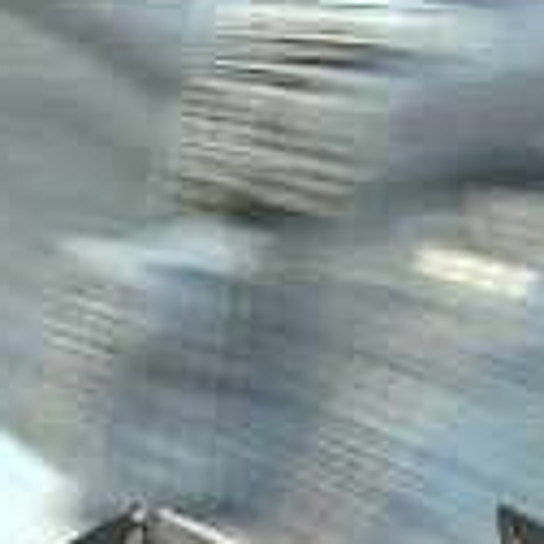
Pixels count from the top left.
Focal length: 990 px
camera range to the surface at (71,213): 16.7 inches
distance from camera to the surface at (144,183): 15.9 inches
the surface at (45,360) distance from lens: 17.1 inches
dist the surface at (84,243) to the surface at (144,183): 1.6 inches
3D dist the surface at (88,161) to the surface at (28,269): 2.2 inches
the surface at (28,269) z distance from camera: 17.2 inches
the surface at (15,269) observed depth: 17.3 inches
